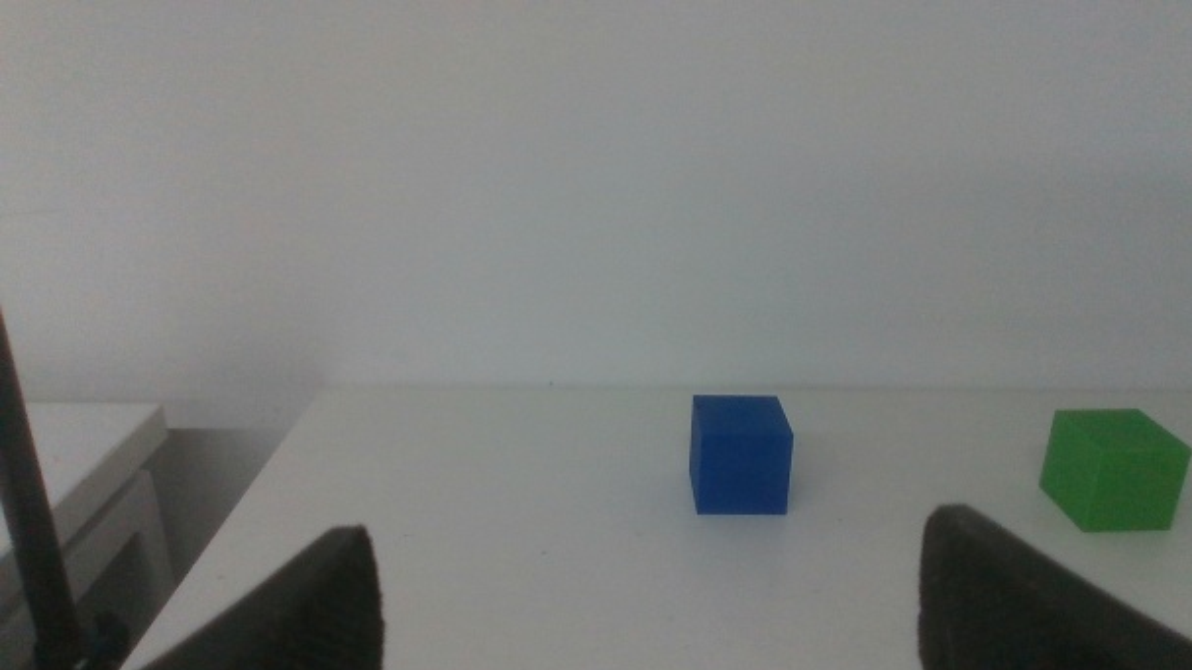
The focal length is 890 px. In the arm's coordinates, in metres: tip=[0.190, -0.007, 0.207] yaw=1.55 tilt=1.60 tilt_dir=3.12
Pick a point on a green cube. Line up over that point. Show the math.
Green cube: pixel (1112, 472)
Spot straight below the gripper: below the picture
Offset right in the picture ≈ 0.254 m
Offset up in the picture ≈ 0.316 m
Picture right, in the arm's axes = (cos(yaw), sin(yaw)) = (cos(1.55), sin(1.55)) = (0.021, 1.000)
Picture up, in the arm's axes = (-sin(yaw), cos(yaw)) = (-1.000, 0.021)
Move = offset right × picture right + offset up × picture up = 0.254 × (0.021, 1.000) + 0.316 × (-1.000, 0.021) = (-0.311, 0.261) m
Goal = tip + move = (0.190, -0.007) + (-0.311, 0.261) = (-0.121, 0.254) m
Length of the move = √((-0.311)² + 0.261²) = 0.406 m
Lined up before the move (within 0.02 m)? 0.406 ≥ 0.02, so no
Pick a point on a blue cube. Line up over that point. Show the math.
Blue cube: pixel (741, 456)
Spot straight below the gripper: below the picture
Offset right in the picture ≈ 0.061 m
Offset up in the picture ≈ 0.334 m
Picture right, in the arm's axes = (cos(yaw), sin(yaw)) = (cos(1.55), sin(1.55)) = (0.021, 1.000)
Picture up, in the arm's axes = (-sin(yaw), cos(yaw)) = (-1.000, 0.021)
Move = offset right × picture right + offset up × picture up = 0.061 × (0.021, 1.000) + 0.334 × (-1.000, 0.021) = (-0.333, 0.068) m
Goal = tip + move = (0.190, -0.007) + (-0.333, 0.068) = (-0.143, 0.061) m
Length of the move = √((-0.333)² + 0.068²) = 0.340 m
Lined up before the move (within 0.02 m)? 0.340 ≥ 0.02, so no
